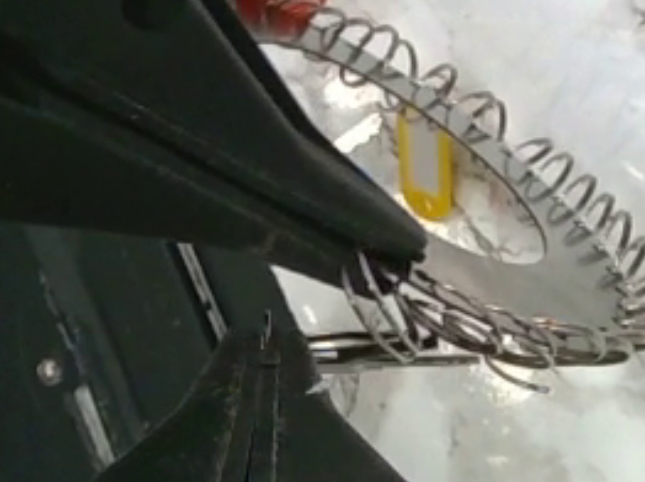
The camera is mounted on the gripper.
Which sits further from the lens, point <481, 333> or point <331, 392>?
Point <331, 392>.

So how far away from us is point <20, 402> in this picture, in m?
0.425 m.

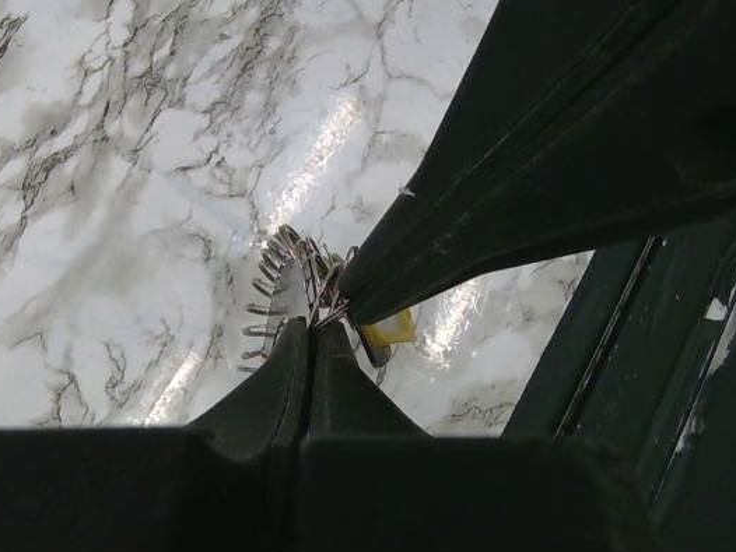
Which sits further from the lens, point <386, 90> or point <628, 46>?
Point <386, 90>.

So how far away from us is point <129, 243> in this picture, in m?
0.305 m.

